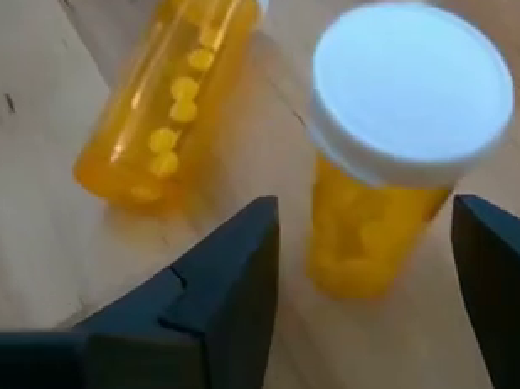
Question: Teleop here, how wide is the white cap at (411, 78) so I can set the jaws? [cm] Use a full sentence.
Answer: The span of the white cap at (411, 78) from edge to edge is 2.5 centimeters.

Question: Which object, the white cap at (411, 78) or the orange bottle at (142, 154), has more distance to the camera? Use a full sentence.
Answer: Of the pair the white cap at (411, 78) and the orange bottle at (142, 154), the one farther out is the orange bottle.

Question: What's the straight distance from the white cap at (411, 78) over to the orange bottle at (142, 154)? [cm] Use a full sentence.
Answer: The distance separating the white cap at (411, 78) and the orange bottle at (142, 154) is roughly 7.2 centimeters.

